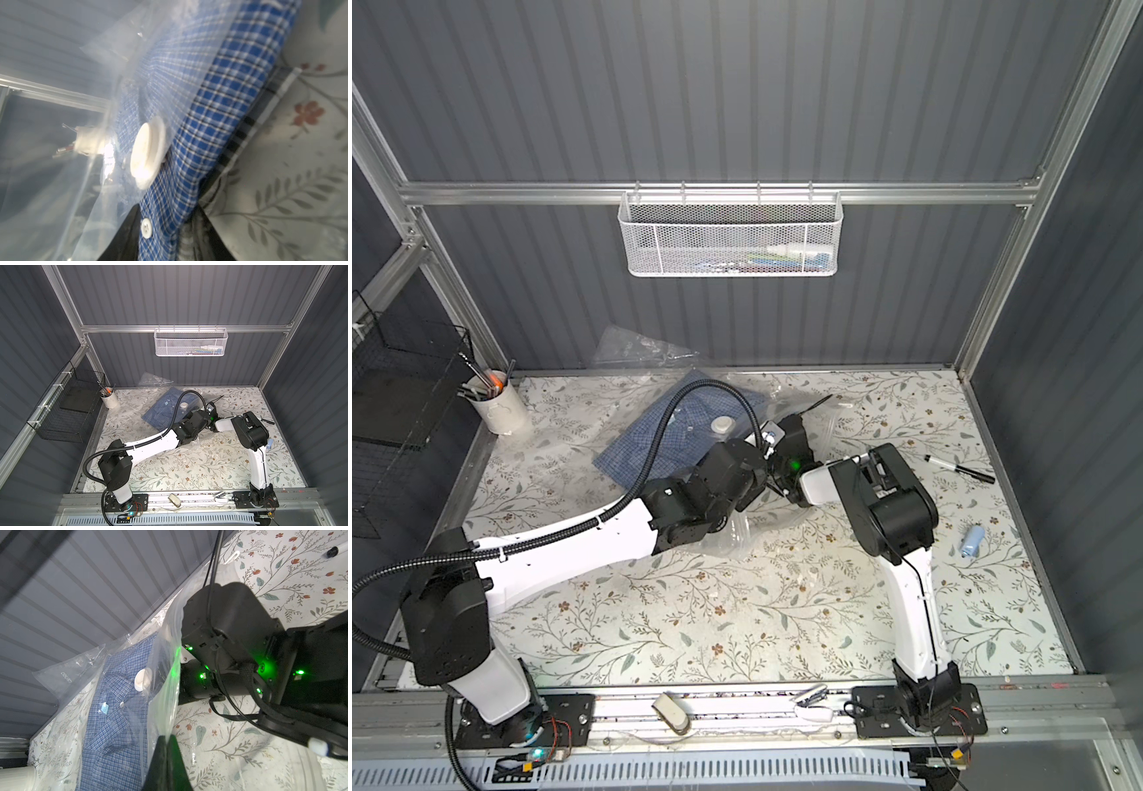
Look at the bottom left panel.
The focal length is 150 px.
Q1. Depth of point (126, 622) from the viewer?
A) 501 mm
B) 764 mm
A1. A) 501 mm

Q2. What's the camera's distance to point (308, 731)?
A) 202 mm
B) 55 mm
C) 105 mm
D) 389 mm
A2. C) 105 mm

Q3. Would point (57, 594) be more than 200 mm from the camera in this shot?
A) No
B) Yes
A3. B) Yes

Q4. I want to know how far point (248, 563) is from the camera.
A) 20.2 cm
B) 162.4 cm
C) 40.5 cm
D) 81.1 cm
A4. C) 40.5 cm

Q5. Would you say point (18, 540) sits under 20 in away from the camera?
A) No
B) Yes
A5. B) Yes

